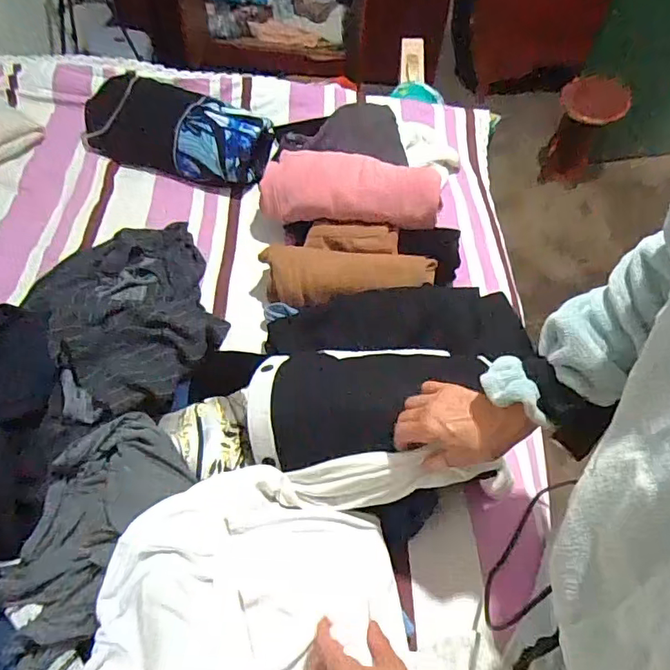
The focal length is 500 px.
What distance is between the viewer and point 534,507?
0.644 m

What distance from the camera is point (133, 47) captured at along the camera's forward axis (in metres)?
1.897

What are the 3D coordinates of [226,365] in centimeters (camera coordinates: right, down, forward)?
(-16.5, 4.6, 75.8)

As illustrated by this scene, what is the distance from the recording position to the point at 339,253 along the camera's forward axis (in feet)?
2.709

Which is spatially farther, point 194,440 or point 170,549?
point 194,440

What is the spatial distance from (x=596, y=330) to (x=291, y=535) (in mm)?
382

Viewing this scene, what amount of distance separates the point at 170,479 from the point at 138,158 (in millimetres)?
751

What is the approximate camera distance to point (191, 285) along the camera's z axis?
84.7cm

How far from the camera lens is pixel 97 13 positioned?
1.739 metres

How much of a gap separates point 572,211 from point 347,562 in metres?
2.101

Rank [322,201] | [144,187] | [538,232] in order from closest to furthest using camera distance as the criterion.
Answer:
[322,201], [144,187], [538,232]

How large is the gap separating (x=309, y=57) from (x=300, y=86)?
1648 millimetres

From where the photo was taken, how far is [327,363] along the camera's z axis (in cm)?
61.8

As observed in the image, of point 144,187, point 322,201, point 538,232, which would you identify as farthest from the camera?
point 538,232

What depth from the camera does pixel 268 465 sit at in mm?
593

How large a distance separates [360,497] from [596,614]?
0.334 metres

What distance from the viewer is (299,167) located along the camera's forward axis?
0.863 meters

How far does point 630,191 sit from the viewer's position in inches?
86.42

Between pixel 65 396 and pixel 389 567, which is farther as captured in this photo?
pixel 65 396

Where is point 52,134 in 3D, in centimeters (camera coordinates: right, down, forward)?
(-59.3, -42.1, 104.9)

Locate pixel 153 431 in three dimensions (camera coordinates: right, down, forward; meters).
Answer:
(-0.219, 0.117, 0.604)

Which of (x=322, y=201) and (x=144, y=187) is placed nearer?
(x=322, y=201)

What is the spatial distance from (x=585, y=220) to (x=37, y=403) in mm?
2178
